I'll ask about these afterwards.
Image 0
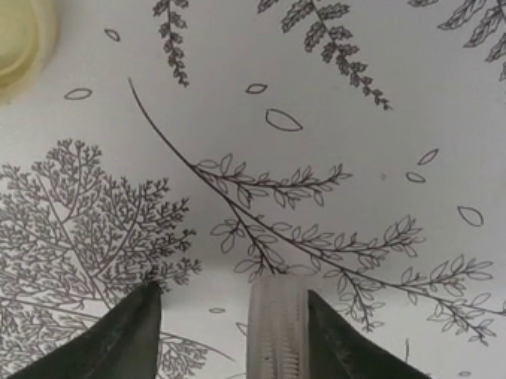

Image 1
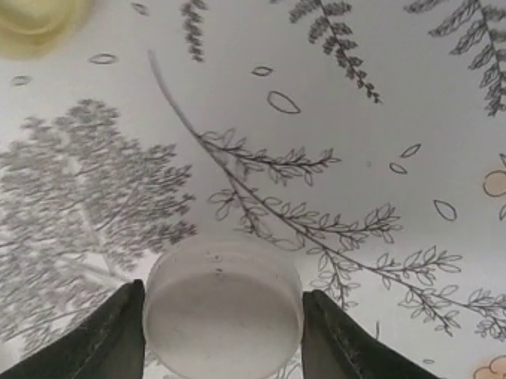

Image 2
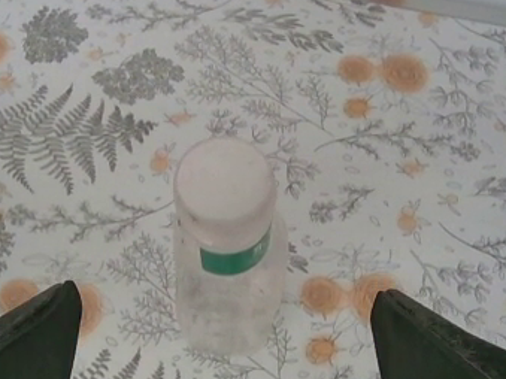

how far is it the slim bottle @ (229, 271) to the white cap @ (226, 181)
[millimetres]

approximately 49 mm

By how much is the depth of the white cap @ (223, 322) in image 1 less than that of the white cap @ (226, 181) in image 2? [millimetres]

94 mm

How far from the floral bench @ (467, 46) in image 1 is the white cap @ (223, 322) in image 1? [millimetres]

approximately 85 mm

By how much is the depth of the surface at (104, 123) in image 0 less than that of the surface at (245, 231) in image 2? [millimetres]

108 mm

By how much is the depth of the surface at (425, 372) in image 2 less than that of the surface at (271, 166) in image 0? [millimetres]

25 mm

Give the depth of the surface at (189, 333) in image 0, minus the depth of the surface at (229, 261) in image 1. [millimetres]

22 mm

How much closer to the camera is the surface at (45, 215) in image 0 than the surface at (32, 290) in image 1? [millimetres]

32 mm

